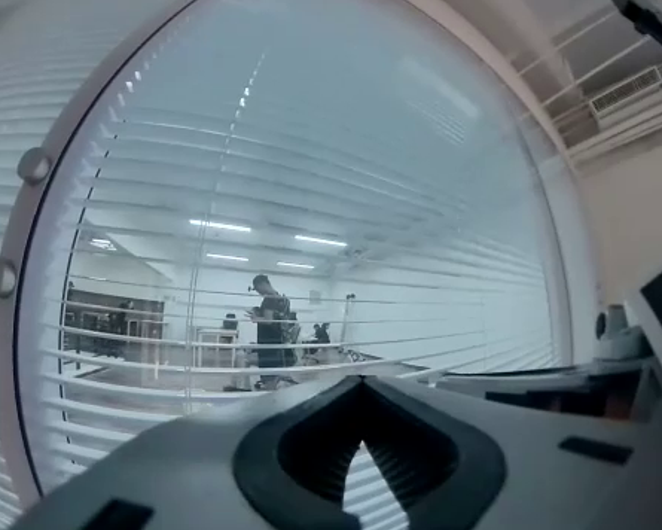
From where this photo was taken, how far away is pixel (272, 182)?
~218 millimeters.
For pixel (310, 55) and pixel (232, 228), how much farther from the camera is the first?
~80 millimeters.
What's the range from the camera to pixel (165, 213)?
~177 millimeters.
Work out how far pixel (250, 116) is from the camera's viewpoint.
~222 millimeters.
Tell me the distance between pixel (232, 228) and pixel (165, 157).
~98 millimeters.
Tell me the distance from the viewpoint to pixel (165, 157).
~180 millimeters.
